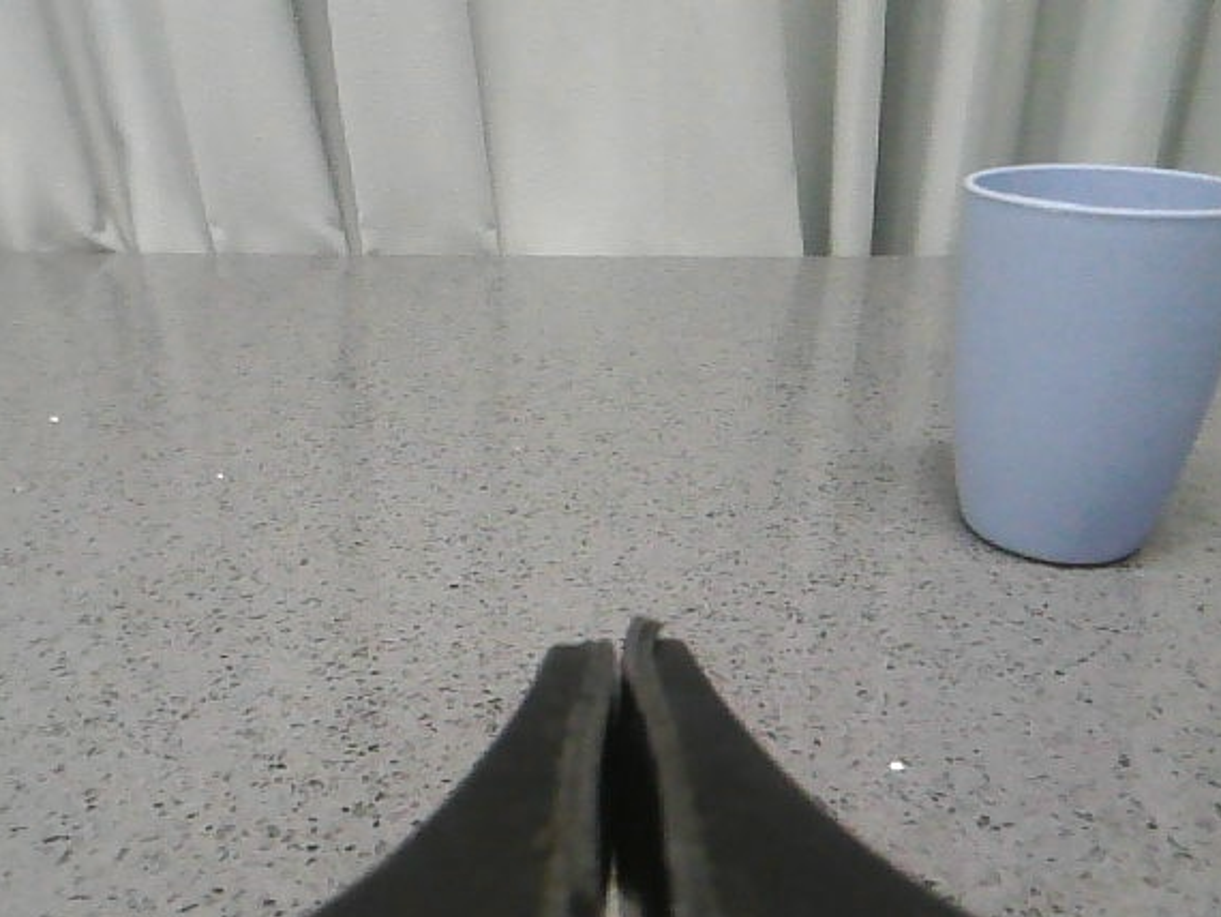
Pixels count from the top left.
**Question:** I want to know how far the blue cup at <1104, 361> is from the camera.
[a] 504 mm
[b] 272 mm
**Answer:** b

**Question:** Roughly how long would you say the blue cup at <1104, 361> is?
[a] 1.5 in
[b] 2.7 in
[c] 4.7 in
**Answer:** c

